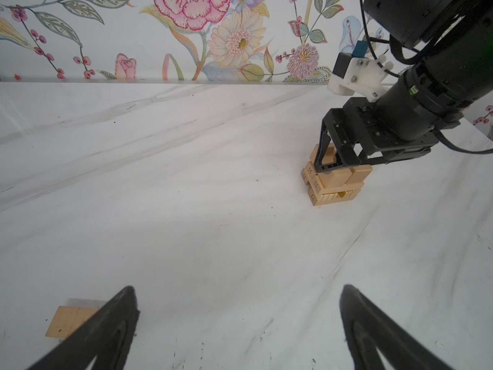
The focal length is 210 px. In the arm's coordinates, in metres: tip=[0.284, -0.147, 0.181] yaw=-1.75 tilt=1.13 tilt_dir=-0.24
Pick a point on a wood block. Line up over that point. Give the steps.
Wood block: pixel (70, 318)
Spot straight below the gripper: (219, 332)
Offset right in the picture ~ -0.151 m
Offset up in the picture ~ 0.011 m
Picture right, in the arm's axes = (cos(yaw), sin(yaw)) = (cos(-1.75), sin(-1.75)) = (-0.178, -0.984)
Picture up, in the arm's axes = (-sin(yaw), cos(yaw)) = (0.984, -0.178)
Move = offset right * picture right + offset up * picture up = -0.151 * (-0.178, -0.984) + 0.011 * (0.984, -0.178) = (0.038, 0.147) m
Goal = tip + move = (0.284, -0.147) + (0.038, 0.147) = (0.322, 0.000) m
Length of the move = sqrt(0.038**2 + 0.147**2) = 0.152 m
Lined up before moving (within 0.02 m)? 0.152 >= 0.02, so no
